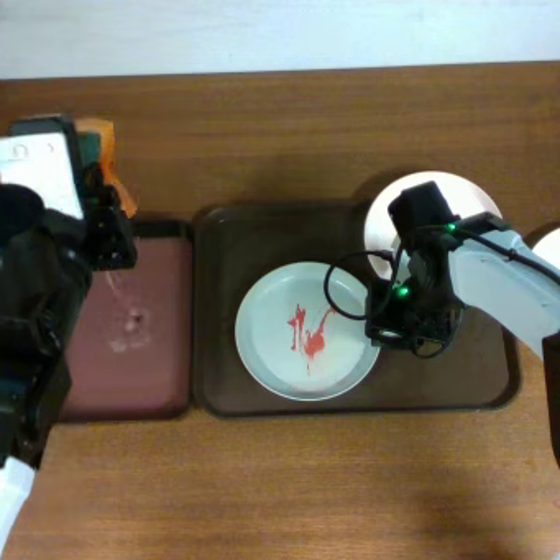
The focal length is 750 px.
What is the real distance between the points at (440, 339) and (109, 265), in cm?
40.5
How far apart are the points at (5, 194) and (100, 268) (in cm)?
14.1
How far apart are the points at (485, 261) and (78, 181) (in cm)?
34.3
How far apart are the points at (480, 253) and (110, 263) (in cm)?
31.1
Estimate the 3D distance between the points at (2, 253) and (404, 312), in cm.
48.0
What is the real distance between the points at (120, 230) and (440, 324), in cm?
42.0
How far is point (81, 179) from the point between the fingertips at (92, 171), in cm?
6.1
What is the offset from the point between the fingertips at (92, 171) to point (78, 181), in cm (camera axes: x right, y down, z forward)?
0.5, 1.8, -6.2
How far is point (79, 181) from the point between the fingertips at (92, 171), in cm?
6.6
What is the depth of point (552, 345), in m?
0.499
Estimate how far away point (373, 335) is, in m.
0.843
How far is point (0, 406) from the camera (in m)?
0.454
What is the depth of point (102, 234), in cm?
58.5
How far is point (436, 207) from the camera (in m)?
0.768
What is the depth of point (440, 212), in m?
0.766
